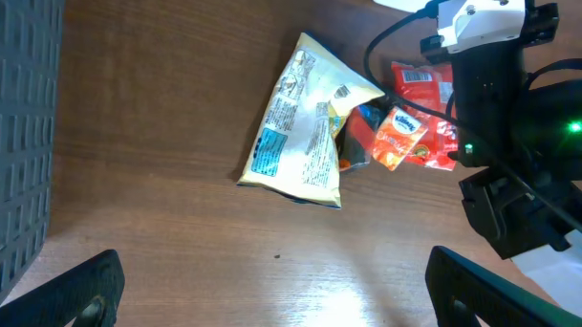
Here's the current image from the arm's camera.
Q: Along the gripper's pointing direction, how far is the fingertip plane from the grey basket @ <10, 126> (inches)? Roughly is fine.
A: Approx. 6 inches
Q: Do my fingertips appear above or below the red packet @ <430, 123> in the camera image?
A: Below
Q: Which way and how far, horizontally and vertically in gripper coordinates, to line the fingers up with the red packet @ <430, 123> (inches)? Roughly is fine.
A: 9 inches right, 3 inches down
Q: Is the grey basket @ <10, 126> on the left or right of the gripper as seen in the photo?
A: Left
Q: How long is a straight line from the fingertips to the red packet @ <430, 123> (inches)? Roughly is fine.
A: Approx. 17 inches
